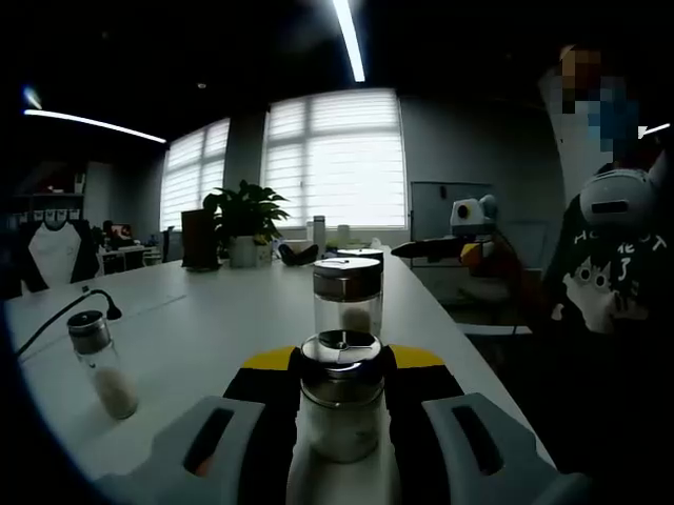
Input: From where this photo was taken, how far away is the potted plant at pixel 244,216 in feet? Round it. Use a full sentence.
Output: From where the picture was taken, the potted plant at pixel 244,216 is about 3ft away.
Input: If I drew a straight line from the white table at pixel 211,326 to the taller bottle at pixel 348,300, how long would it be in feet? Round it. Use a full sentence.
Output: A straight line from the white table at pixel 211,326 to the taller bottle at pixel 348,300 would be 1ft long.
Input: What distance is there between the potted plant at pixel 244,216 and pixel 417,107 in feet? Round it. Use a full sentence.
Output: Pixel 417,107 lies at a distance from the potted plant at pixel 244,216 of about 8ft.
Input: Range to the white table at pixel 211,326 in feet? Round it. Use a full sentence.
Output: The z-distance from the camera to the white table at pixel 211,326 is 1ft.
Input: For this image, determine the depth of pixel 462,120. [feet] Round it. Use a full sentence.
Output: The camera sees pixel 462,120 at a depth of 7ft.
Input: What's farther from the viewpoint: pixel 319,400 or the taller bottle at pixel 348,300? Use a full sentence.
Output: Of pixel 319,400 and the taller bottle at pixel 348,300, the one sitting further away is the taller bottle at pixel 348,300.
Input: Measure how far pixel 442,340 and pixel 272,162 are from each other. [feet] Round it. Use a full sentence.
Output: From pixel 442,340 to pixel 272,162 it is 9ft.
